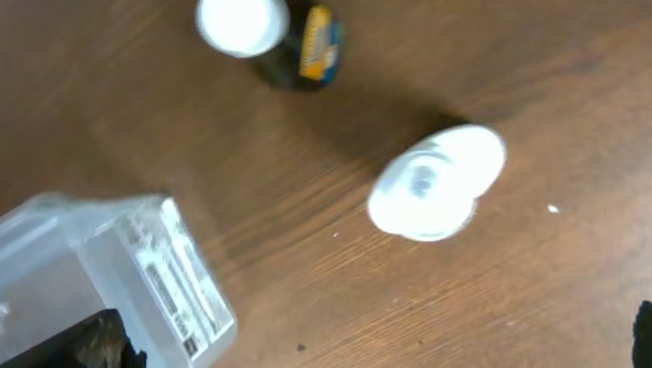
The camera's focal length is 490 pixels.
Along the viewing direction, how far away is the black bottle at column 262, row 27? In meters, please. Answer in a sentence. From the viewpoint of this photo, the black bottle at column 262, row 27 is 0.193 meters away.
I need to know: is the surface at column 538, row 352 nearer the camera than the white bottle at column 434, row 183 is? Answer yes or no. No.
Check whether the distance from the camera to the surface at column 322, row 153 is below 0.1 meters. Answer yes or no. No.
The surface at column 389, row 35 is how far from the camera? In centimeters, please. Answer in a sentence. The surface at column 389, row 35 sits 28.5 centimeters from the camera.
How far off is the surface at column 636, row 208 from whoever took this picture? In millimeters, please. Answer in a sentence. From the lens, the surface at column 636, row 208 is about 259 millimeters away.
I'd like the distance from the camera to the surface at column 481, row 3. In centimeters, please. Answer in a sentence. The distance from the camera to the surface at column 481, row 3 is 26.8 centimeters.
